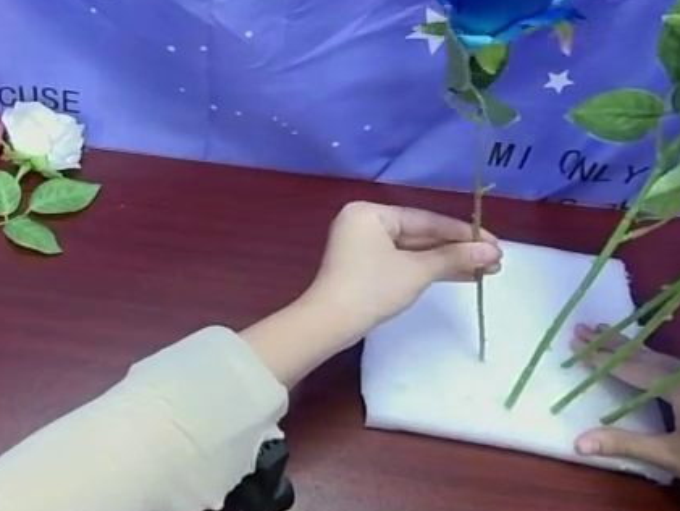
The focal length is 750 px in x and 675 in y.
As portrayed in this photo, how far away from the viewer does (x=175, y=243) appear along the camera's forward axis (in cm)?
59.5

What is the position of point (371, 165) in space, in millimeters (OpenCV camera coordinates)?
(26, -88, 674)

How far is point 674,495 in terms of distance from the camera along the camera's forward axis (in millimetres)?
541

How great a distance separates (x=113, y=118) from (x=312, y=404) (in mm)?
326

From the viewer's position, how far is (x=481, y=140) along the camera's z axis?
0.67 metres

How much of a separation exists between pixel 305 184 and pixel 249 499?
14.41 inches

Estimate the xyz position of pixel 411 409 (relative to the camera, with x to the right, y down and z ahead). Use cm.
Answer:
(4.4, 11.0, 52.7)

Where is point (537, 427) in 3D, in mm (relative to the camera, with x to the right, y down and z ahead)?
(122, 120, 538)

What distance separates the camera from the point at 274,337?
401 mm

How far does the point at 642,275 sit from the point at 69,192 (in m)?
0.46

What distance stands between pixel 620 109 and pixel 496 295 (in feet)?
0.69

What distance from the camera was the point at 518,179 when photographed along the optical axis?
68.8 centimetres

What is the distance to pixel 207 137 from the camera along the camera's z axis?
65.7 centimetres

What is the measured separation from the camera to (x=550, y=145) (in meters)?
0.67

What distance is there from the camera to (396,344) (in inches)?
21.45

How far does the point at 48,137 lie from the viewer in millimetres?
588
